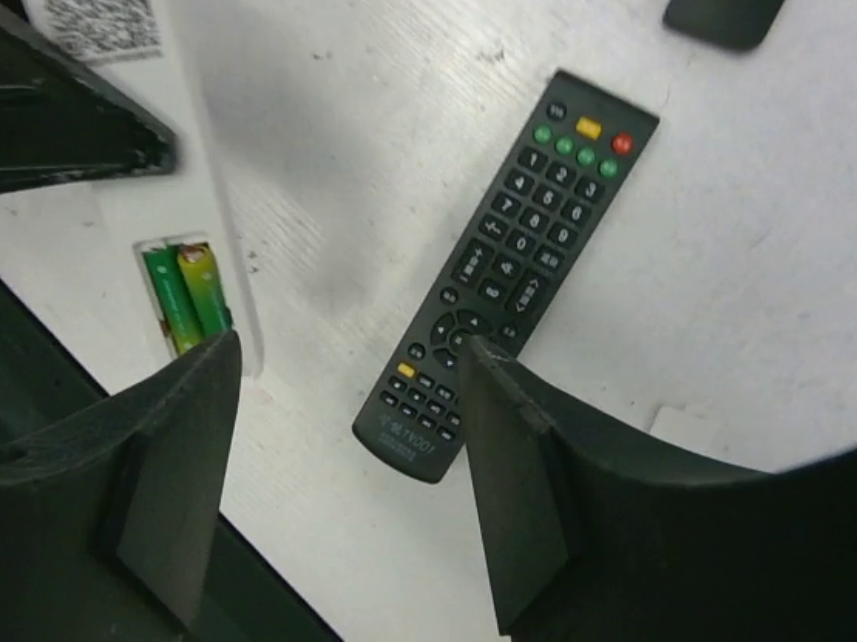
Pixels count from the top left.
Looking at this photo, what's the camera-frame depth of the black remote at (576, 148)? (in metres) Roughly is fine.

I'd estimate 0.25m.

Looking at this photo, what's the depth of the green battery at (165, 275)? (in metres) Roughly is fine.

I'd estimate 0.19m.

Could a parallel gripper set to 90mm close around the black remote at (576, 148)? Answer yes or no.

Yes.

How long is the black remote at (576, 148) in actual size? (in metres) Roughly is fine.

Estimated 0.18m.

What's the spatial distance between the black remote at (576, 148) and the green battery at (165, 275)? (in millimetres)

Roughly 168mm in a straight line.

